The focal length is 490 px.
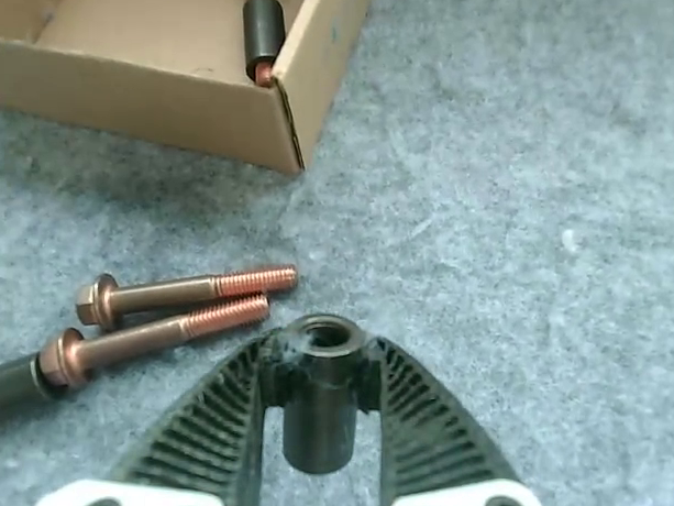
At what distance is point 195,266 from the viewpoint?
188mm

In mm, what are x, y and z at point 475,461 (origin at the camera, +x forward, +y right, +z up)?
(82, 23, -35)

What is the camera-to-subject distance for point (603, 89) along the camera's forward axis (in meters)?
0.204

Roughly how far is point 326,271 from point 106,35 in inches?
6.22

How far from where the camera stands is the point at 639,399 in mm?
157

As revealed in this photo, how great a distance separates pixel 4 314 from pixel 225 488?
6.08 inches

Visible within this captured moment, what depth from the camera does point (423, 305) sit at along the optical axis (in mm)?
175

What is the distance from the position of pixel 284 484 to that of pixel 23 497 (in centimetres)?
8.5

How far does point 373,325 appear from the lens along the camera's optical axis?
17.4 centimetres

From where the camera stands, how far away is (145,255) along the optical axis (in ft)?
0.629

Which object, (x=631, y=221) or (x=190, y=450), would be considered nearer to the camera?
(x=190, y=450)

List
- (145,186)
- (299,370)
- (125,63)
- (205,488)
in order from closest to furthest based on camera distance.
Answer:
(205,488)
(299,370)
(125,63)
(145,186)

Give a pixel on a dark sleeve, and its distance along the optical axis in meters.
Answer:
(316, 415), 0.110 meters

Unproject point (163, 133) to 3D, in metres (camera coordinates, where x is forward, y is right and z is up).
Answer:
(0.201, -0.070, 0.048)

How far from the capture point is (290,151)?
184 millimetres

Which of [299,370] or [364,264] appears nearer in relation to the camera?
[299,370]

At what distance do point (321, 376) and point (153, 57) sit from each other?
0.608 feet

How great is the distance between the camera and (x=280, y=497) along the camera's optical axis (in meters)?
0.155
